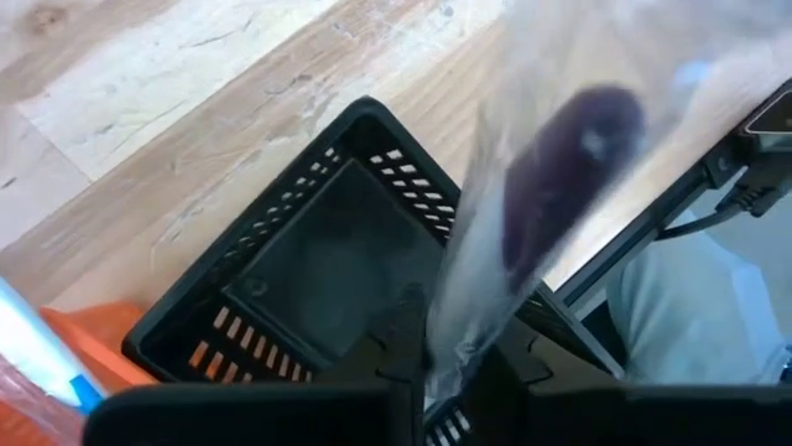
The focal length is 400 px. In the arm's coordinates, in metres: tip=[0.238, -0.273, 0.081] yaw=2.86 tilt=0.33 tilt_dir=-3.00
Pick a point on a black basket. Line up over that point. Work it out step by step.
Black basket: at (309, 268)
Where the gripper would land: (365, 229)
Error right in the image ≈ -0.027 m
Error up in the image ≈ -0.017 m
Image right, in the arm's axes = (cos(yaw), sin(yaw)) = (cos(2.86), sin(2.86)) = (-0.961, 0.278)
Image up, in the arm's axes = (-sin(yaw), cos(yaw)) = (-0.278, -0.961)
Move = error right × image right + error up × image up = -0.027 × (-0.961, 0.278) + (-0.017) × (-0.278, -0.961) = (0.031, 0.009) m
Target = tip + move = (0.238, -0.273) + (0.031, 0.009) = (0.269, -0.264) m
Length of the move = √(0.031² + 0.009²) = 0.032 m
Lined up before moving (within 0.02 m)? 0.032 ≥ 0.02, so no
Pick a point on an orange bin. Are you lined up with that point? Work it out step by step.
Orange bin: at (104, 336)
Where the gripper would land: (365, 229)
Error right in the image ≈ -0.095 m
Error up in the image ≈ -0.018 m
Image right, in the arm's axes = (cos(yaw), sin(yaw)) = (cos(2.86), sin(2.86)) = (-0.961, 0.278)
Image up, in the arm's axes = (-sin(yaw), cos(yaw)) = (-0.278, -0.961)
Move = error right × image right + error up × image up = -0.095 × (-0.961, 0.278) + (-0.018) × (-0.278, -0.961) = (0.096, -0.009) m
Target = tip + move = (0.238, -0.273) + (0.096, -0.009) = (0.334, -0.282) m
Length of the move = √(0.096² + (-0.009)²) = 0.096 m
Lined up (within 0.02 m)? 0.096 ≥ 0.02, so no
